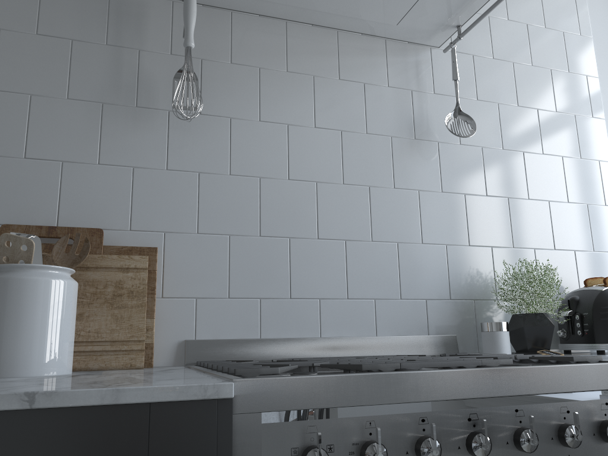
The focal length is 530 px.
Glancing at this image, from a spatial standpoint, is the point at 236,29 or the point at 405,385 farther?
the point at 236,29

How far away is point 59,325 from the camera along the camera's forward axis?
1.00 m

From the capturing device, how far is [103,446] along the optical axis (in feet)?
2.15

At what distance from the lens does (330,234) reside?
1492 mm

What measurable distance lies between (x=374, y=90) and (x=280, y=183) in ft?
1.48

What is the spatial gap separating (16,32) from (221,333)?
92cm

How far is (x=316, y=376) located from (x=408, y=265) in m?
0.84

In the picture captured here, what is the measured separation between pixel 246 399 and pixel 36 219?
81 centimetres

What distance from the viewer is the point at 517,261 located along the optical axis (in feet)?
5.52

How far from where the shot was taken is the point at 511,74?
1.84 m

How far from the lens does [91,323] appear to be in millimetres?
1163

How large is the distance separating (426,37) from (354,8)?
0.98 ft

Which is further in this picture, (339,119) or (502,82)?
(502,82)

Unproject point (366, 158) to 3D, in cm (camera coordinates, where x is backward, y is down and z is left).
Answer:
(-158, -21, -19)

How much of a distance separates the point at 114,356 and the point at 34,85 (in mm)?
706

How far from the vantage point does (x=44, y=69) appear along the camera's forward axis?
4.37ft

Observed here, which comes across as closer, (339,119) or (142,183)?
(142,183)

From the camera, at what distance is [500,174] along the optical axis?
5.69 feet

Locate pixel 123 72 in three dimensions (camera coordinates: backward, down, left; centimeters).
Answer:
(-140, -41, 48)

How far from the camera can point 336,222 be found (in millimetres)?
1506

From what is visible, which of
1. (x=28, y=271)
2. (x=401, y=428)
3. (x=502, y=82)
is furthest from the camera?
(x=502, y=82)

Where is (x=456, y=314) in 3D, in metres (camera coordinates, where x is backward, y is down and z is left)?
(-1.57, 0.26, -0.45)

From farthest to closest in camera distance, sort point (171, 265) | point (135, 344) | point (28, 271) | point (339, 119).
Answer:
point (339, 119)
point (171, 265)
point (135, 344)
point (28, 271)
